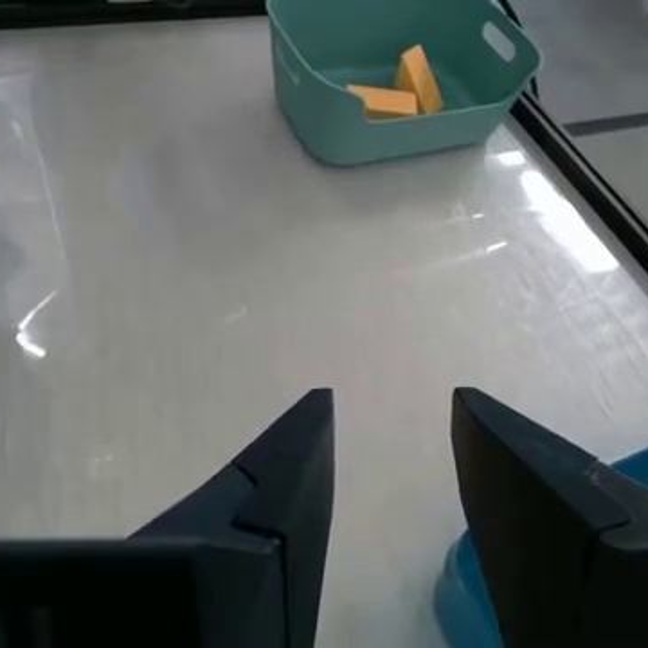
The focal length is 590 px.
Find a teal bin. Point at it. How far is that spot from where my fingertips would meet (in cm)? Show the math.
Where the fingertips would meet: at (406, 418), depth ≈ 10.9 cm
Teal bin: at (341, 38), depth ≈ 50.2 cm
Ahead = object depth − fingertip depth = 50.2 − 10.9 = 39.3 cm
Right of the fingertips ≈ -1.8 cm
Down from the fingertips ≈ -26.0 cm
Straight-line distance = √(ahead² + right² + down²) = √(39.3² + (-1.8)² + (-26.0)²) = 47.2 cm
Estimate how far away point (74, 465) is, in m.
0.295
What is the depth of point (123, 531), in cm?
28.1
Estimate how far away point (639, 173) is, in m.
1.992
